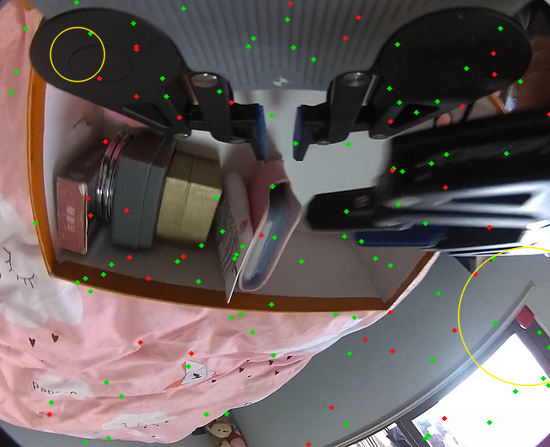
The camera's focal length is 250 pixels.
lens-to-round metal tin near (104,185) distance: 143 millimeters
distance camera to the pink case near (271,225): 159 millimeters
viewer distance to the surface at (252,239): 159 millimeters
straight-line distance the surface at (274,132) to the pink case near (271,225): 101 millimeters
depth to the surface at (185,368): 380 millimeters
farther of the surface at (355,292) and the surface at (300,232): The surface at (300,232)
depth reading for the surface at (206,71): 52 millimeters
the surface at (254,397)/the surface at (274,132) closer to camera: The surface at (274,132)
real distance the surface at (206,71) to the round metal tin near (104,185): 135 millimeters
